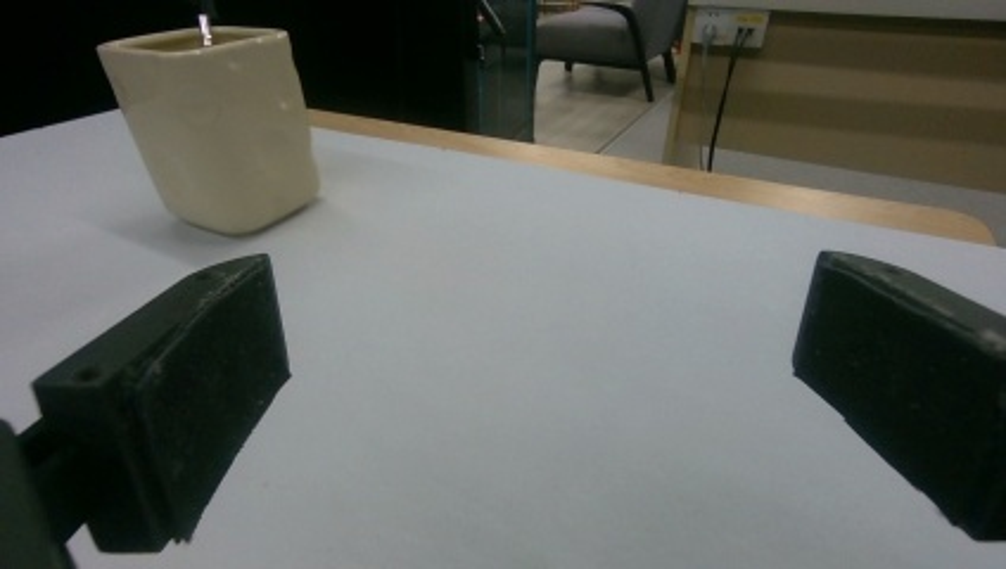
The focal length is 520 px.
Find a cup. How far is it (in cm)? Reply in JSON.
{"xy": [214, 129], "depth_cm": 27.9}
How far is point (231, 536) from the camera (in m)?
0.159
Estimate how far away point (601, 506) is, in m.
0.164
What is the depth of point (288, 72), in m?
0.306
